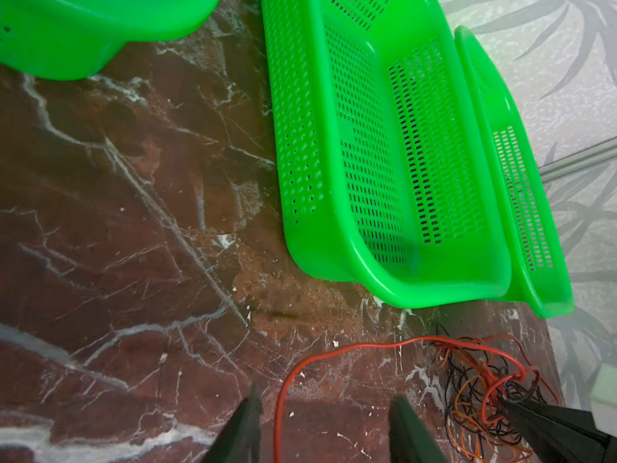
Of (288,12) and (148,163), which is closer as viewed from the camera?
(148,163)

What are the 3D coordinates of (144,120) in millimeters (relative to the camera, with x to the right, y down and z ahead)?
(-108, -69, 223)

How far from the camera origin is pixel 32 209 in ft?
0.565

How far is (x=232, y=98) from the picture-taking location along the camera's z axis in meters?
0.274

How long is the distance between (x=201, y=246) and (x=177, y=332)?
0.172 ft

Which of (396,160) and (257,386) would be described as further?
(396,160)

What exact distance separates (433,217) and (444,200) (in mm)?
23

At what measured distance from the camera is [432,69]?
410 mm

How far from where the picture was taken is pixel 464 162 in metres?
0.371

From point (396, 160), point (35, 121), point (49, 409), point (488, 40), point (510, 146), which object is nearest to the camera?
point (49, 409)

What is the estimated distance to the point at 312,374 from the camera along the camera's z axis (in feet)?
0.838

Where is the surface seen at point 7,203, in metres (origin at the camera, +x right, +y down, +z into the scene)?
(-0.146, -0.013, 0.167)

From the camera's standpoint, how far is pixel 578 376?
0.667 m

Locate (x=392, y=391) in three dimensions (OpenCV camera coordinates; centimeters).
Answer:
(7.9, 14.0, 30.7)

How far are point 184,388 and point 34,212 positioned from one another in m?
0.117

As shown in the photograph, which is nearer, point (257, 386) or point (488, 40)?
point (257, 386)

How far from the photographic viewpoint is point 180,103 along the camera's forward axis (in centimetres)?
24.2

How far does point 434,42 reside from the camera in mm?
413

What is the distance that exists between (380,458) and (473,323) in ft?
0.836

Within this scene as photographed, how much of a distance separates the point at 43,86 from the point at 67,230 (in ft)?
0.258

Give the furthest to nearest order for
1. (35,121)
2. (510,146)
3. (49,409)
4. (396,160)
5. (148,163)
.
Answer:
1. (510,146)
2. (396,160)
3. (148,163)
4. (35,121)
5. (49,409)

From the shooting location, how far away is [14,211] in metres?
0.168

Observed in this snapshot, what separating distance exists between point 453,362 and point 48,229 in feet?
1.331
